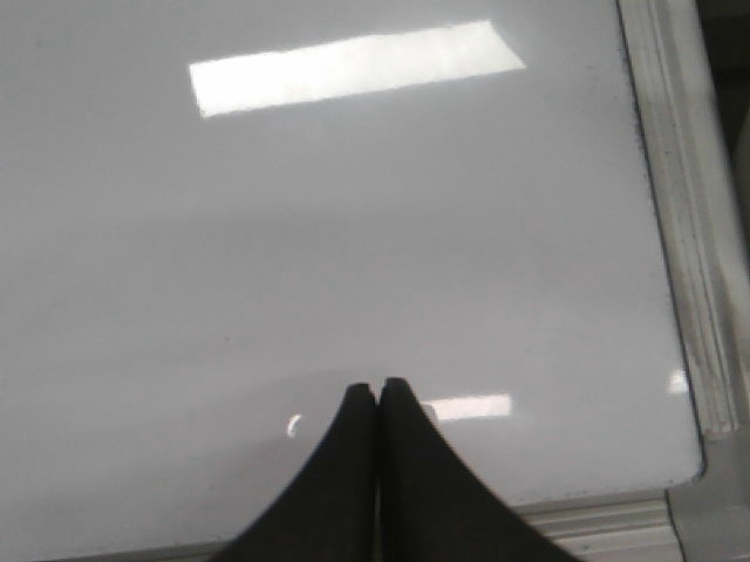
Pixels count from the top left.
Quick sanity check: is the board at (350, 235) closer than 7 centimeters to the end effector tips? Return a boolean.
true
